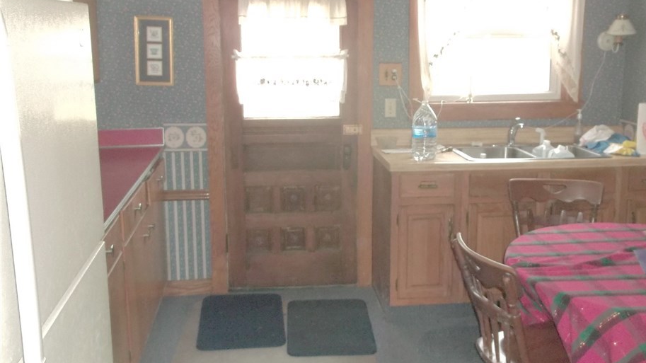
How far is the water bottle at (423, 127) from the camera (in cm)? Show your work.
Opposite edges: (424, 100), (424, 161)
True size ≈ 33.6 cm
Apparent size = 161 - 100 = 61 px
Focal length ≈ 690 px
Depth = focal length · true size / apparent size = 690 · 33.6 / 61 = 380.1 cm
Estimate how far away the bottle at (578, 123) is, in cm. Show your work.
Opposite edges: (580, 108), (577, 144)
True size ≈ 22.4 cm
Apparent size = √((580 - 577)² + (144 - 108)²) = 36 px
Depth = focal length · true size / apparent size = 690 · 22.4 / 36 = 429.3 cm
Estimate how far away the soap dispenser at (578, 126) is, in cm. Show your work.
Opposite edges: (580, 108), (577, 144)
True size ≈ 22.4 cm
Apparent size = √((580 - 577)² + (144 - 108)²) = 36 px
Depth = focal length · true size / apparent size = 690 · 22.4 / 36 = 429.3 cm
